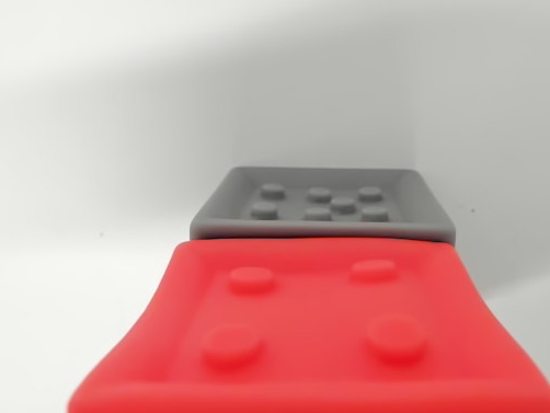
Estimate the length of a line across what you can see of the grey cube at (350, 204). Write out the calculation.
Physical span ≈ 5.0 cm
Opposite edges: (206, 202), (440, 206)
Span in pixels = sqrt((440 - 206)^2 + (206 - 202)^2) = 234 px
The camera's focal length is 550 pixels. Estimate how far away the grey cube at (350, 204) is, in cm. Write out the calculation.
Distance = focal length * physical span / span in pixels = 550 * 5.0 / 234 = 11.8 cm
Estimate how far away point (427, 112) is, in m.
0.155
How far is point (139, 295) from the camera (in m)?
0.173
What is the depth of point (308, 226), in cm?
10.7
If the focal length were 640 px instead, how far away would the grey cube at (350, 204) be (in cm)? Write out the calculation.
Distance = focal length * physical span / span in pixels = 640 * 5.0 / 234 = 13.7 cm
